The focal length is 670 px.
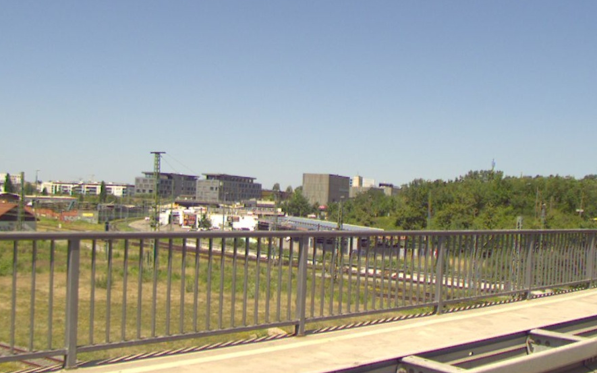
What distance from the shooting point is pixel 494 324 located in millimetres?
7572

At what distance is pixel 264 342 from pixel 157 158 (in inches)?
1459

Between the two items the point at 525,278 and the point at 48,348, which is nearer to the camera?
the point at 525,278

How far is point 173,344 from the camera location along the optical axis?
1640 inches

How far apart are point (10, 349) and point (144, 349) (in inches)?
332

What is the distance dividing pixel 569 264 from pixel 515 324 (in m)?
3.58

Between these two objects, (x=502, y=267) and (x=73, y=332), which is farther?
(x=73, y=332)

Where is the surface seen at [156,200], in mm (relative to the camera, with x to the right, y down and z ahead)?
(-16173, 1574, 75838)

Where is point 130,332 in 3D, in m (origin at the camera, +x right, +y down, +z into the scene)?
(-11.26, 9.44, 44.14)

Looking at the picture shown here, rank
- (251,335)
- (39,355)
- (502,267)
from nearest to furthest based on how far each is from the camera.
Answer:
(502,267), (39,355), (251,335)

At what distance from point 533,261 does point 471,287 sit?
1.74 metres

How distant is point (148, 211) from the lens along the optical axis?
7619cm

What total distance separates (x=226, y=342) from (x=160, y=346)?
14.7 ft

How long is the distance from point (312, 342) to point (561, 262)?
3585 cm

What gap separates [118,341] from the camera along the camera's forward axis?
41732 mm

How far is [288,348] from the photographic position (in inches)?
1685

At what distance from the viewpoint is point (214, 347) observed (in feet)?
136

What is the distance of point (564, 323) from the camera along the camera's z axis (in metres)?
7.91

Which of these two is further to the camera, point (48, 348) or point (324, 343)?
point (324, 343)

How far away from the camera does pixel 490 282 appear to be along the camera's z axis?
29.2ft

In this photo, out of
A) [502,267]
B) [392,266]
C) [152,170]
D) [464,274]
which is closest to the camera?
[392,266]

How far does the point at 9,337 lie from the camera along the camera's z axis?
4232cm

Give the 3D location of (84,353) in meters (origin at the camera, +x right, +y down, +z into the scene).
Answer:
(-12.80, 9.57, 39.14)
